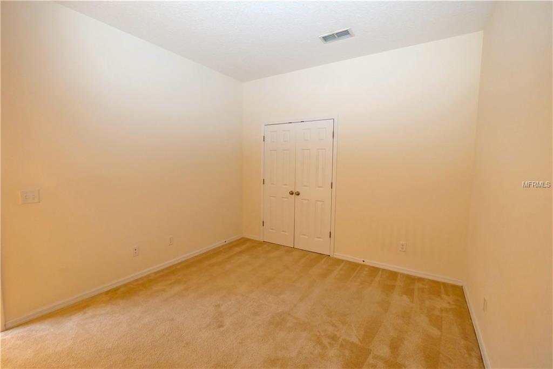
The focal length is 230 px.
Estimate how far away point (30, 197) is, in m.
1.97
